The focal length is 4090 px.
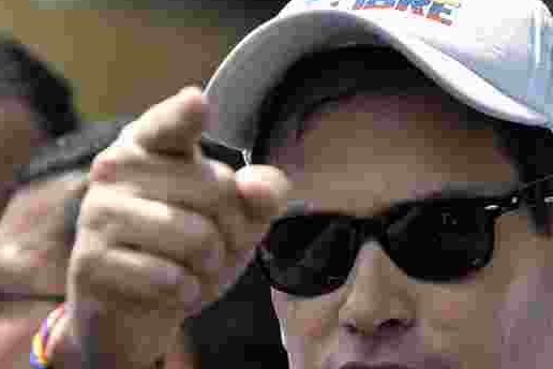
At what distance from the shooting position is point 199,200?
3.80m

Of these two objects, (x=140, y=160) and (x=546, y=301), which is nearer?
(x=140, y=160)

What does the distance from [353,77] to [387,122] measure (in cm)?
11

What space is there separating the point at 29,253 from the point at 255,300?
1.69 ft

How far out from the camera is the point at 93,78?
1738cm

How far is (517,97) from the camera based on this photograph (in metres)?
5.30

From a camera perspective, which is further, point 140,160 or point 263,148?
point 263,148

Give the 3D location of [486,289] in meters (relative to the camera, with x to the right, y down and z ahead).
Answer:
(0.27, 0.13, 5.23)

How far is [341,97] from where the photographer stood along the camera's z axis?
528 centimetres

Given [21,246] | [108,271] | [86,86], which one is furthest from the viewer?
[86,86]

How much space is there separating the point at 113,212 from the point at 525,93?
159 centimetres

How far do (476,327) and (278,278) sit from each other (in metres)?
0.26

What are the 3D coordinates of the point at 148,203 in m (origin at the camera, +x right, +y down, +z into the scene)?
(-0.12, 0.02, 3.80)

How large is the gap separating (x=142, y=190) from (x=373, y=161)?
54.1 inches

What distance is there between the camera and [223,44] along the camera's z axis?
60.6 feet

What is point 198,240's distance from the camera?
3786mm

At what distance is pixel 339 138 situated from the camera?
17.1ft

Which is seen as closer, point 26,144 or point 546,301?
point 546,301

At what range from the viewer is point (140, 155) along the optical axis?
3.82 m

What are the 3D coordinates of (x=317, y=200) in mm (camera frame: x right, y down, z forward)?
(52, 20, 5160)

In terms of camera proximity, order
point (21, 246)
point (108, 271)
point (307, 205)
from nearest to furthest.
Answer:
point (108, 271) < point (307, 205) < point (21, 246)

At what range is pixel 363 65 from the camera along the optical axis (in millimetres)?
5311

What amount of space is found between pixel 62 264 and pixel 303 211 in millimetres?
3793
